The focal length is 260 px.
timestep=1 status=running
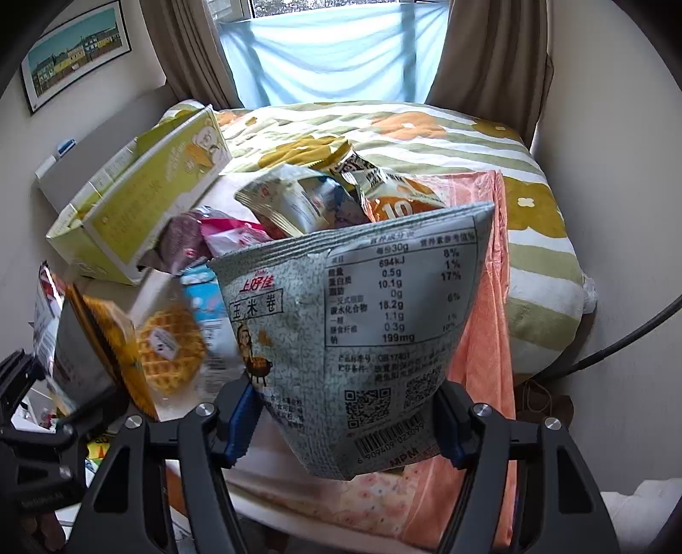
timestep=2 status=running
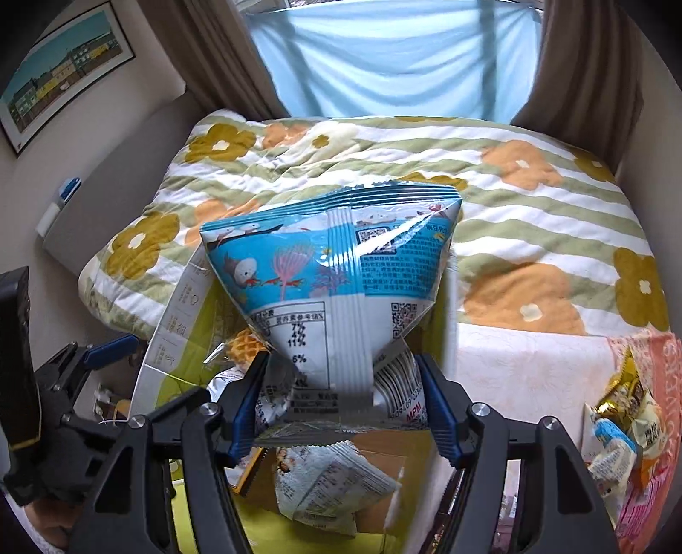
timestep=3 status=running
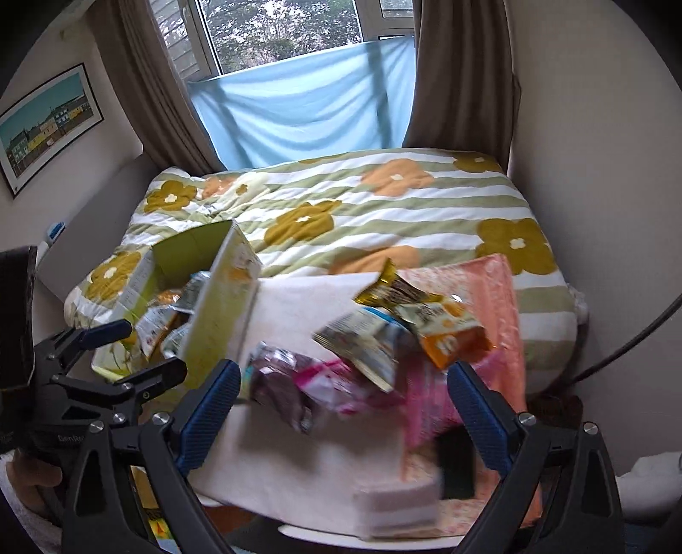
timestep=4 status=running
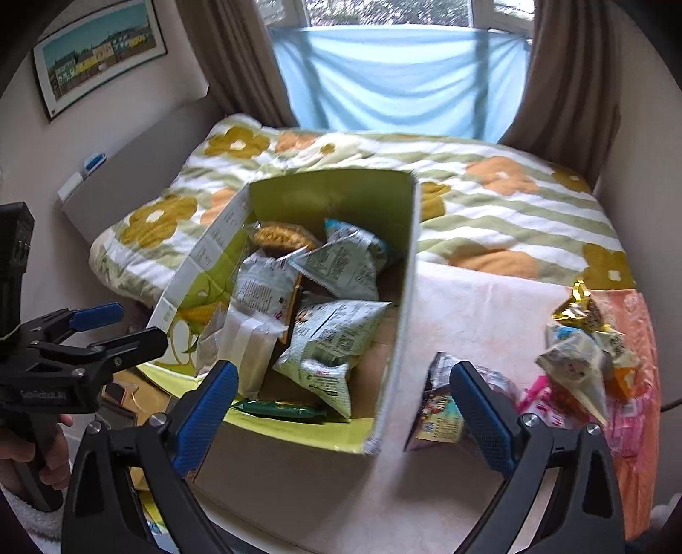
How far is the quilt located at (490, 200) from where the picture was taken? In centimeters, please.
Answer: 70.0
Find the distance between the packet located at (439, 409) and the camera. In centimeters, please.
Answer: 20.3
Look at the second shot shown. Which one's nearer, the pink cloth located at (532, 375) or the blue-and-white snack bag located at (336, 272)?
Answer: blue-and-white snack bag
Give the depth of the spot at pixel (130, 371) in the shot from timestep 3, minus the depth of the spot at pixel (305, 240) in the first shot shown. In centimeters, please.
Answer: 28.4
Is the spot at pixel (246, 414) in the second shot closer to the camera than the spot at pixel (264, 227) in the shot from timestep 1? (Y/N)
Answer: Y
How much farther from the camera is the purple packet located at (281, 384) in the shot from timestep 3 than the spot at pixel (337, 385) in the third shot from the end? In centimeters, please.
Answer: 21.4
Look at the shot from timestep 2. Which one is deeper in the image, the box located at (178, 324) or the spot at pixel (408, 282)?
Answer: box located at (178, 324)
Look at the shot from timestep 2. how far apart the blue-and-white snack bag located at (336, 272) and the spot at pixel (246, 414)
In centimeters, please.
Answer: 5.6
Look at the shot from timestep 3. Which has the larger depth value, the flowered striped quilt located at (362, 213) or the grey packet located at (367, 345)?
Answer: flowered striped quilt
